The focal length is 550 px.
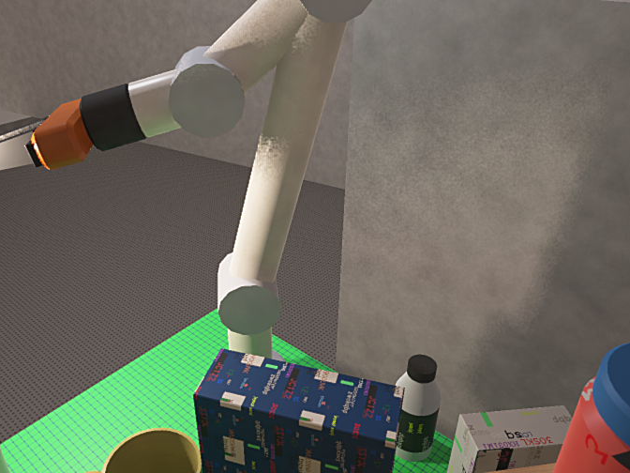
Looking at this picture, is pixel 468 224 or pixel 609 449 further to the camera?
pixel 468 224

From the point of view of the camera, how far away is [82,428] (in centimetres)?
65.5

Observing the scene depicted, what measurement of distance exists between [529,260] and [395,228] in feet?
0.789

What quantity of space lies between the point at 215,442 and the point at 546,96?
0.628m

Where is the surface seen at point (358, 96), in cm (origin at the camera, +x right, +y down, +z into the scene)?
(7.5, -24.4, 96.9)

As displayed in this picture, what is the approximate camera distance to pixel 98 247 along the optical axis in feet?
8.833

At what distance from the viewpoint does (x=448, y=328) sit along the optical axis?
3.425ft

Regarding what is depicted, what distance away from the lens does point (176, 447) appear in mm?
552

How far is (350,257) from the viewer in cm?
113.4

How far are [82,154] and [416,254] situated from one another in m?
0.679

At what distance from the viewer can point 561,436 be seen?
0.470 metres

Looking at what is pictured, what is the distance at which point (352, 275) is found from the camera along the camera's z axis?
115.0 cm

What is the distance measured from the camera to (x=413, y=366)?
590mm

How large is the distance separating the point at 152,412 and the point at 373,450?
376 mm

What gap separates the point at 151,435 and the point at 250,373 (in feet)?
0.558

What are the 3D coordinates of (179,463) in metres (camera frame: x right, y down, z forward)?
(-0.140, 0.234, 0.564)

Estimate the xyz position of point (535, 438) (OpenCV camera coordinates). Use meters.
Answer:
(0.181, 0.166, 0.467)

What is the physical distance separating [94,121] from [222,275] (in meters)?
0.226

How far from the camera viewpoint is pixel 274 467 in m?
0.445
